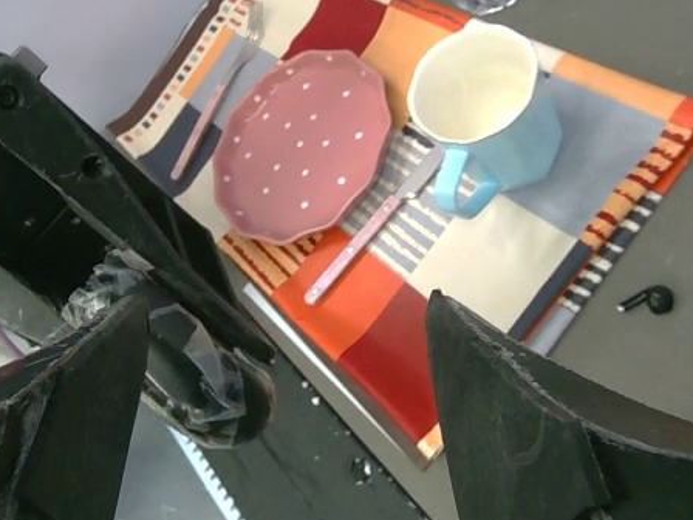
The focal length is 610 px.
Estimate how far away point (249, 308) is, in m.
0.56
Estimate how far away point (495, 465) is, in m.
0.10
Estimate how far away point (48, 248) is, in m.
0.21
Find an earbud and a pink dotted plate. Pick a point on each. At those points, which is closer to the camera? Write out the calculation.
Earbud: pixel (659, 297), depth ~ 37.1 cm
Pink dotted plate: pixel (300, 147), depth ~ 57.4 cm
Depths: 37.1 < 57.4
Answer: earbud
